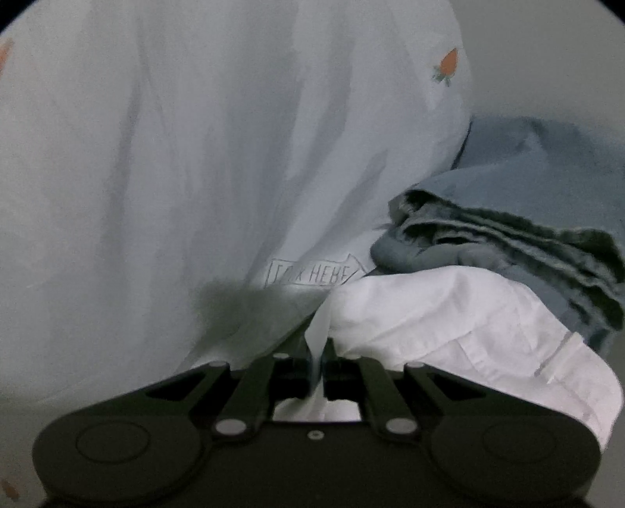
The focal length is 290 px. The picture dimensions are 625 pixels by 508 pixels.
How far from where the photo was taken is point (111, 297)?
197 millimetres

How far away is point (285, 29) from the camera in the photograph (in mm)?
181

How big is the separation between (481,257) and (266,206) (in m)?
0.19

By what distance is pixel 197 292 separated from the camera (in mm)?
243

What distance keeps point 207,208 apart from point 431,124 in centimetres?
27.9

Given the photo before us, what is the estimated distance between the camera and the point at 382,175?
1.000 ft

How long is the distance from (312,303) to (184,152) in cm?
21.3

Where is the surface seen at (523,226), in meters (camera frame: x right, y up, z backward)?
(0.174, 0.041, -0.200)

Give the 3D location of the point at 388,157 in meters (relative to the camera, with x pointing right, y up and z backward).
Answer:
(0.078, 0.130, -0.298)

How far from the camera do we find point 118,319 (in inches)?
8.11

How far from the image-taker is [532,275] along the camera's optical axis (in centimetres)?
18.2

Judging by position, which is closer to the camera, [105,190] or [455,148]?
[105,190]

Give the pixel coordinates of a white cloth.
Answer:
(469, 320)

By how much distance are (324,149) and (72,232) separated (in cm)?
23.1

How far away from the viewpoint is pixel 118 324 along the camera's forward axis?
207 mm

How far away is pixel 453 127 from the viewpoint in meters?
0.33

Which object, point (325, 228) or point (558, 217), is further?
point (325, 228)

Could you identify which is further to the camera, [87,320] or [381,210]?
[381,210]
